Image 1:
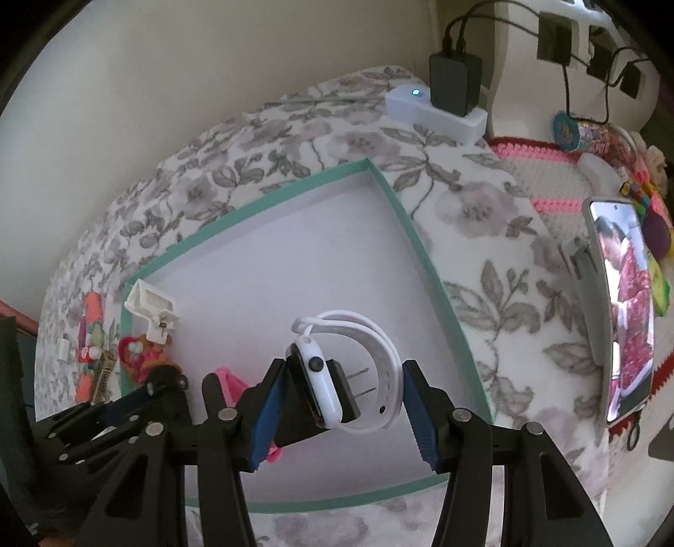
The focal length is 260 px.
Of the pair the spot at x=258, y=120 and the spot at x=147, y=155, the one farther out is the spot at x=147, y=155.
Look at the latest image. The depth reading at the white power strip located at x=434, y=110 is 204 millimeters.
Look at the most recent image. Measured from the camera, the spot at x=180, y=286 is 226 millimeters away.
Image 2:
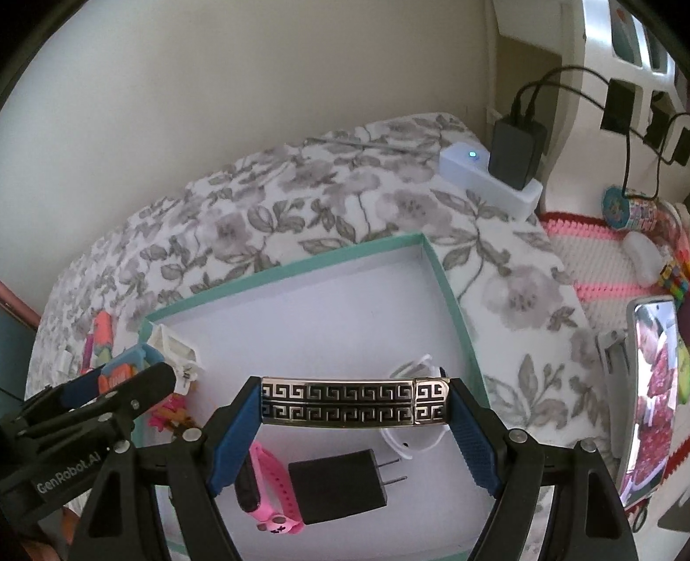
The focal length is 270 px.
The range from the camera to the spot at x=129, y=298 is 303 millimeters.
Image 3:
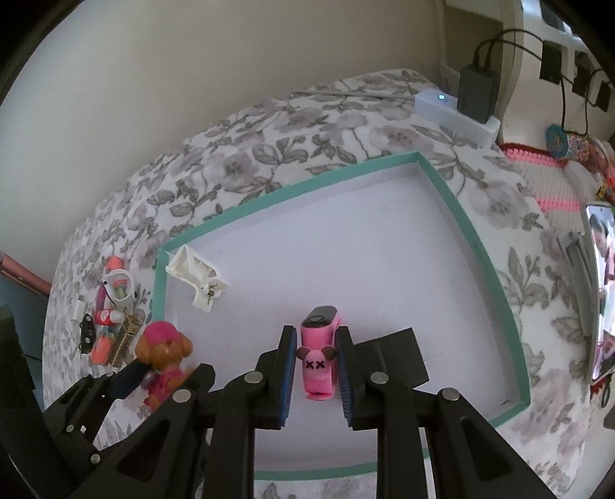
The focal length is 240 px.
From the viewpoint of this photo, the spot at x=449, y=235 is 174 millimeters away.
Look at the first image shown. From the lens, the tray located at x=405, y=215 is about 165 millimeters away.
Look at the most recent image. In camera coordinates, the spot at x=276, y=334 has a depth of 183 millimeters.
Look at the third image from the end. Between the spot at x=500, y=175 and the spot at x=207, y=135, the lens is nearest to the spot at x=500, y=175.
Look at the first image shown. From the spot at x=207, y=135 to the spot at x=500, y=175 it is 454 millimeters.
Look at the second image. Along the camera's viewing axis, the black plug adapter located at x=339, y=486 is 118 millimeters out.
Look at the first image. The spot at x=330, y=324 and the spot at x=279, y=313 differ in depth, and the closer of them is the spot at x=330, y=324.
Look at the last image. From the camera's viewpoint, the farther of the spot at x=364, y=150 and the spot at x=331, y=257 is the spot at x=364, y=150.
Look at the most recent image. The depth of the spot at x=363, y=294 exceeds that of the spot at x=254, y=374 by 97 millimeters.
